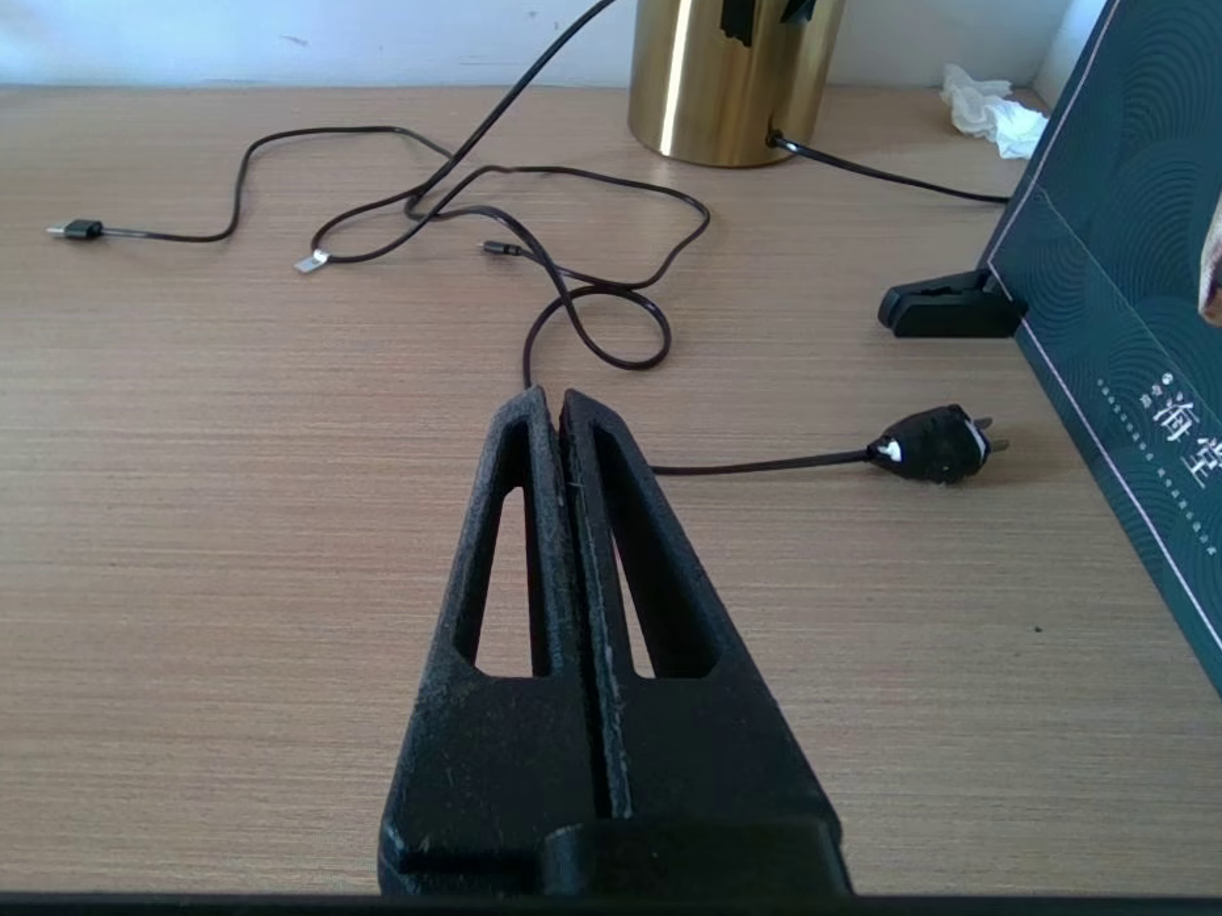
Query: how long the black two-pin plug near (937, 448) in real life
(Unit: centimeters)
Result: 4.5 centimeters
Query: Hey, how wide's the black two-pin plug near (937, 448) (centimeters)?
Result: 3.0 centimeters
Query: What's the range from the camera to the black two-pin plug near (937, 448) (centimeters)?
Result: 34.1 centimeters
